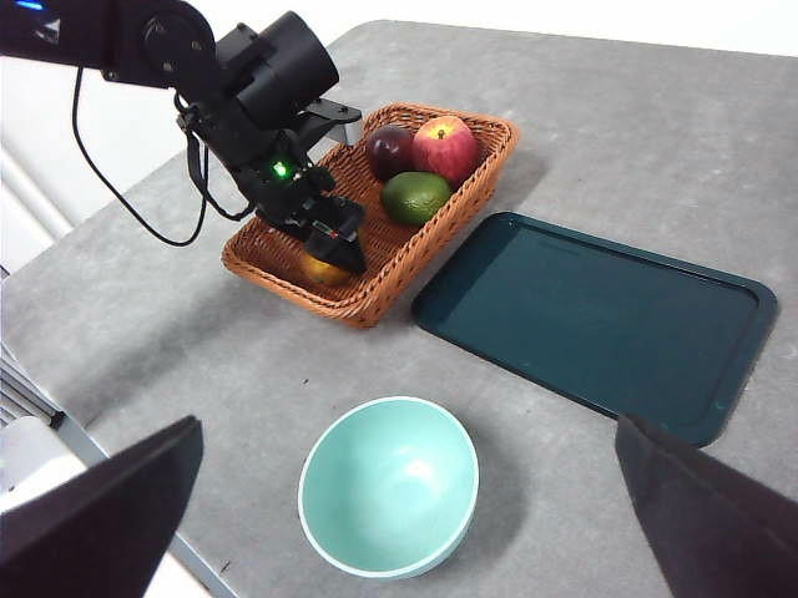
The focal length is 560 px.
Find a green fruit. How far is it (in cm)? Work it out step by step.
Position in the image: (415, 197)
Edges: (390, 216), (436, 174)
Apparent size = √((436 − 390)² + (216 − 174)²) = 62 px
Actual size ≈ 6.2 cm
Depth = focal length × actual size ÷ apparent size = 560 × 6.2 ÷ 62 = 56.0 cm
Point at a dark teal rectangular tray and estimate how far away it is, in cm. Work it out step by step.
Position in the image: (599, 322)
Edges: (442, 265), (751, 372)
Apparent size = √((751 − 442)² + (372 − 265)²) = 327 px
Actual size ≈ 27.1 cm
Depth = focal length × actual size ÷ apparent size = 560 × 27.1 ÷ 327 = 46.4 cm
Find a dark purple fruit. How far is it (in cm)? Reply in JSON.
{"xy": [390, 152], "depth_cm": 59.9}
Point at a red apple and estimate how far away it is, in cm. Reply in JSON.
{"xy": [444, 147], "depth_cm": 56.1}
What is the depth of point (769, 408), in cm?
39.1
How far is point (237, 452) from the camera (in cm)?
47.2
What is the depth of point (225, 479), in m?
0.458
